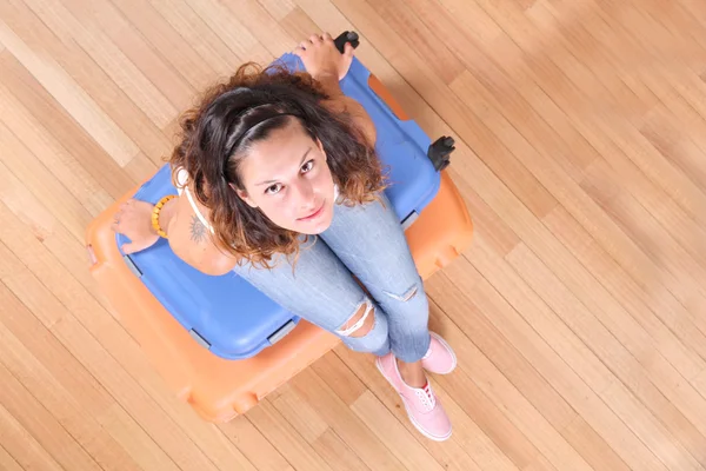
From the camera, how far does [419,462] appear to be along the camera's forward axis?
1.55 metres

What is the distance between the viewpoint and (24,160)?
1.62m

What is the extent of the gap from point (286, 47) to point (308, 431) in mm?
978

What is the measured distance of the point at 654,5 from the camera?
165cm

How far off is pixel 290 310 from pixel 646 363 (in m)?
0.95

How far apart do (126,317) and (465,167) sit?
34.8 inches

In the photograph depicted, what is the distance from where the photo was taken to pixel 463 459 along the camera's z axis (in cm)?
155

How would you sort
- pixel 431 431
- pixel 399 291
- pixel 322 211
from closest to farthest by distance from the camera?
1. pixel 322 211
2. pixel 399 291
3. pixel 431 431

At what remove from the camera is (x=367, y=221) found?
1122mm

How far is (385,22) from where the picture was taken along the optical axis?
1646 millimetres

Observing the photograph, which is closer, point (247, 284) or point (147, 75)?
point (247, 284)

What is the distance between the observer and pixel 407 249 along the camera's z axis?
1.19m

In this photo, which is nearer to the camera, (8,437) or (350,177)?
(350,177)

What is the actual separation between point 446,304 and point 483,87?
56 cm

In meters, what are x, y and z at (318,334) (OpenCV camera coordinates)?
(-0.07, 0.21, 1.32)

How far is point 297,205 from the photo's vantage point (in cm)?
88

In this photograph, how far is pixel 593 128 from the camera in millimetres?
1621

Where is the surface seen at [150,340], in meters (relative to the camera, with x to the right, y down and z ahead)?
(-0.43, 0.23, 1.35)

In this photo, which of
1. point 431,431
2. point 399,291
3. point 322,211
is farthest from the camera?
point 431,431

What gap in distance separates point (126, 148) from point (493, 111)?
0.94 m

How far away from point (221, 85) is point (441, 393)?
0.97m

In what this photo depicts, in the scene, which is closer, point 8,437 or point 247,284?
point 247,284

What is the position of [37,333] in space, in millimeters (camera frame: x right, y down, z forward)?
(-791, 246, 1583)
